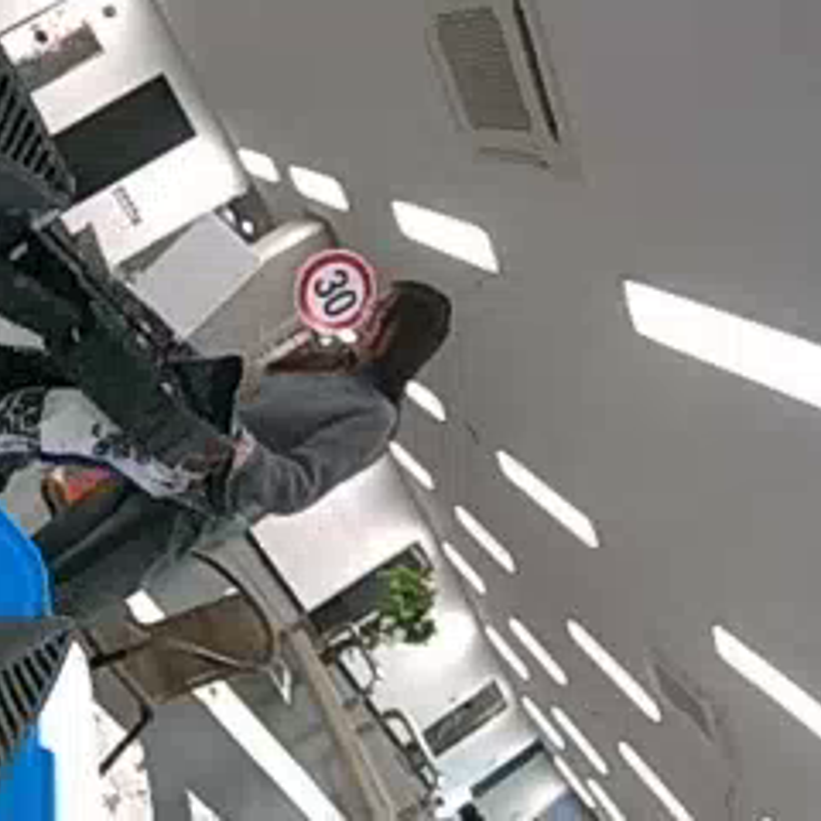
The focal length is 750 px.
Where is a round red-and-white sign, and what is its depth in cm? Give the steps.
Location: (336, 275)
Endpoints: (336, 251), (336, 330)
Apparent size = 330 - 251 = 79 px
True size: about 42.6 cm
Depth = focal length * true size / apparent size = 750 * 42.6 / 79 = 404.4 cm
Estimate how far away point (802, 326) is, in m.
2.56
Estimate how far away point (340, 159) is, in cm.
540.6
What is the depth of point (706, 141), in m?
2.48
